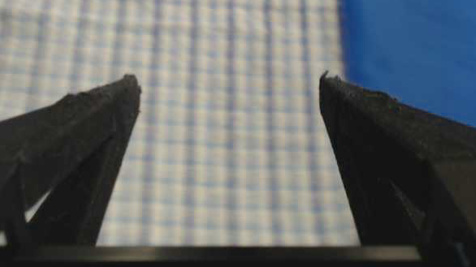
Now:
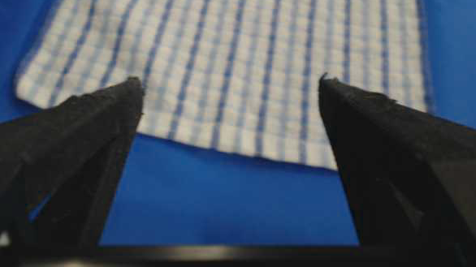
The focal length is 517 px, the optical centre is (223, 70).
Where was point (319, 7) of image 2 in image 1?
[238, 92]
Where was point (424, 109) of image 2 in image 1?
hidden
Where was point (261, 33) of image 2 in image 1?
[177, 140]
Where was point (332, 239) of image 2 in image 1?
out of view
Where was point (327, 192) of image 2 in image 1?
out of view
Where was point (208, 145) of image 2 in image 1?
out of view
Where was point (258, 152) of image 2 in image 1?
out of view
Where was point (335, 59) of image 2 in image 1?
[260, 162]
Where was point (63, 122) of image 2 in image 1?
on the gripper
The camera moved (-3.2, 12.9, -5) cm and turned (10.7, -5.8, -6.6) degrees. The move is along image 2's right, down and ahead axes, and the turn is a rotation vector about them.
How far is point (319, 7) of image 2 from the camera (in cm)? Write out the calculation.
In image 1: (238, 92)
Lens distortion: small
Without the rotation = (238, 92) rotated by (-10.7, 5.8, 6.6) degrees = (283, 196)
Shift in y = 196 - 7 = 189 px
Pixels from centre = 196 - 70 = 126 px
Depth = (focal length × move down - pixels from centre × move ahead) / shift = (517 × 12.9 - 126 × (-5)) / 189 = (6669.3 - (-630)) / 189 = 7299.3 / 189 = 38.6 cm
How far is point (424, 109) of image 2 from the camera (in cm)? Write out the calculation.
In image 1: hidden, so can't triangulate
Estimated depth ≈ 33.2 cm
